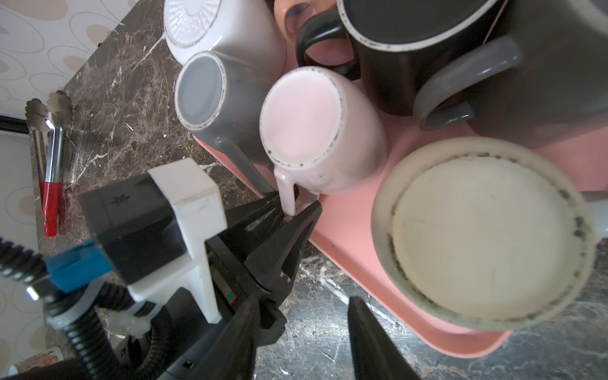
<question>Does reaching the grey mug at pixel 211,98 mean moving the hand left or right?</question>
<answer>Hmm, left.</answer>
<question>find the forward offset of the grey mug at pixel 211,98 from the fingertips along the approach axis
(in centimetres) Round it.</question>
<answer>9 centimetres ahead.</answer>
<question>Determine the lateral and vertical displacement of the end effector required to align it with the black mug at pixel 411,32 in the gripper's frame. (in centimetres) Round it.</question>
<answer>To line the gripper up with the black mug at pixel 411,32 in its own frame, it should move 5 centimetres to the right and 10 centimetres up.</answer>
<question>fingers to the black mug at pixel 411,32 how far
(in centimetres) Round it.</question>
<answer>Around 13 centimetres to the black mug at pixel 411,32.</answer>
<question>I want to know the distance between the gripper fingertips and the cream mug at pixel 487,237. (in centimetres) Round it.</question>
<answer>Around 8 centimetres, I'd say.</answer>
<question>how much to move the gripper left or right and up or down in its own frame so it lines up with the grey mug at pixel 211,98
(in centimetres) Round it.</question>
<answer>To center the grey mug at pixel 211,98 on the tool axis, the gripper moves 6 centimetres to the left and 7 centimetres up.</answer>
